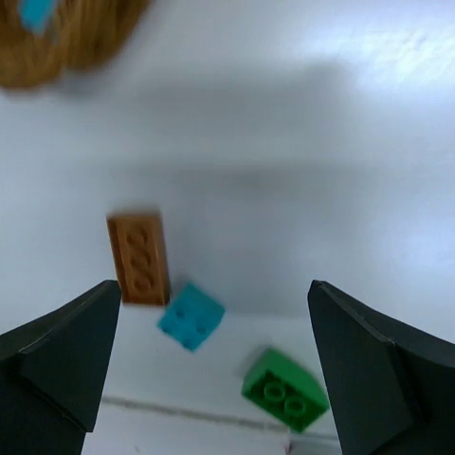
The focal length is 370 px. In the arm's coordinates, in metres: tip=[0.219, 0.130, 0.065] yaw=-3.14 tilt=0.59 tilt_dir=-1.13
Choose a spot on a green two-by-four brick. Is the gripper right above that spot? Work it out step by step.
Green two-by-four brick: pixel (277, 384)
Going straight down, the gripper lands at: (252, 224)
Offset right in the image ~ 0.022 m
Offset up in the image ~ -0.100 m
Image right, in the arm's axes = (cos(yaw), sin(yaw)) = (cos(-3.14), sin(-3.14)) = (-1.000, -0.002)
Image up, in the arm's axes = (-sin(yaw), cos(yaw)) = (0.002, -1.000)
Move = offset right * image right + offset up * image up = 0.022 * (-1.000, -0.002) + (-0.100) * (0.002, -1.000) = (-0.022, 0.100) m
Target = tip + move = (0.219, 0.130) + (-0.022, 0.100) = (0.197, 0.230) m
Distance to move = sqrt((-0.022)**2 + 0.100**2) = 0.102 m
Lined up (within 0.02 m)? 0.102 >= 0.02, so no
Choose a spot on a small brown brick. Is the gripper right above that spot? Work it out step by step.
Small brown brick: pixel (136, 232)
Going straight down, the gripper lands at: (252, 224)
Offset right in the image ~ -0.073 m
Offset up in the image ~ -0.008 m
Image right, in the arm's axes = (cos(yaw), sin(yaw)) = (cos(-3.14), sin(-3.14)) = (-1.000, -0.002)
Image up, in the arm's axes = (-sin(yaw), cos(yaw)) = (0.002, -1.000)
Move = offset right * image right + offset up * image up = -0.073 * (-1.000, -0.002) + (-0.008) * (0.002, -1.000) = (0.073, 0.008) m
Target = tip + move = (0.219, 0.130) + (0.073, 0.008) = (0.292, 0.138) m
Distance to move = sqrt(0.073**2 + 0.008**2) = 0.073 m
Lined up (within 0.02 m)? 0.073 >= 0.02, so no
